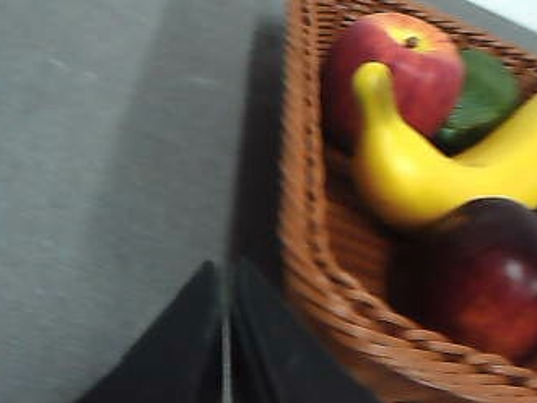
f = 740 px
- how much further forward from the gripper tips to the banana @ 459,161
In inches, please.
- Projected onto the approach axis, the distance from the fingertips to the banana @ 459,161 comes to 8 in.
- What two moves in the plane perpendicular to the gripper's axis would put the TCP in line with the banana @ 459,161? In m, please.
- In the gripper's frame, pointing the fingers straight at the banana @ 459,161 calls for a shift of 0.11 m to the right and 0.08 m down.
